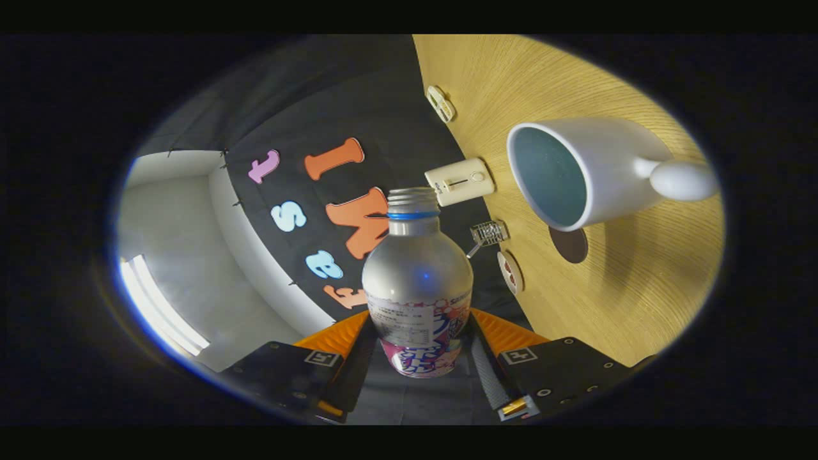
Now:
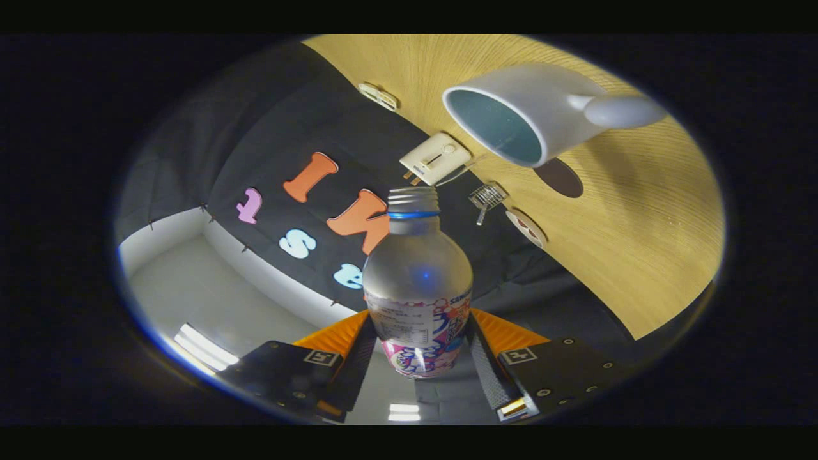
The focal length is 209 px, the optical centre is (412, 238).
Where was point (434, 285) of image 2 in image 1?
moved
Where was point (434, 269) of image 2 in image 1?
moved
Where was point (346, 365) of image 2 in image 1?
on the gripper
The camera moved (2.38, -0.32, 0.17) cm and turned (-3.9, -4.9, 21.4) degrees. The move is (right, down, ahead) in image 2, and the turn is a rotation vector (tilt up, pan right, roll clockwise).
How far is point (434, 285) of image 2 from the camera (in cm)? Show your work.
In image 1: it moved, so can't triangulate
Estimated depth: about 9.5 cm
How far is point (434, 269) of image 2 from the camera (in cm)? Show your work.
In image 1: it moved, so can't triangulate
Estimated depth: about 9.6 cm
